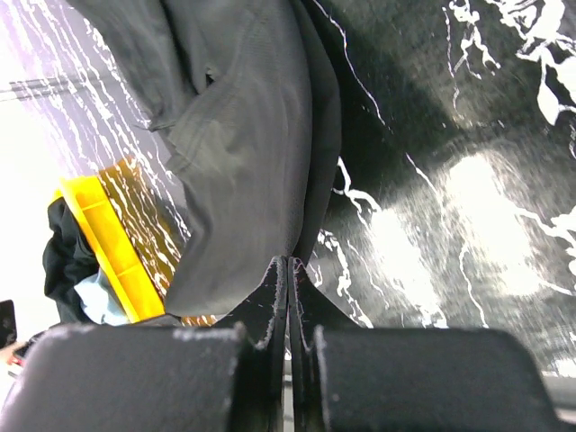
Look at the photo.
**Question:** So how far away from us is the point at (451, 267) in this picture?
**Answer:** approximately 0.215 m

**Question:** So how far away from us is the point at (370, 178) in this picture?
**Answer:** approximately 0.229 m

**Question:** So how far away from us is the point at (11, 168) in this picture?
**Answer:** approximately 0.761 m

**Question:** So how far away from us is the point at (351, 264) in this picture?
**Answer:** approximately 0.273 m

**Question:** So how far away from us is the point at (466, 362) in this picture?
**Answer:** approximately 0.032 m

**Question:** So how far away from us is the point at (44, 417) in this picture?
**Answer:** approximately 0.029 m

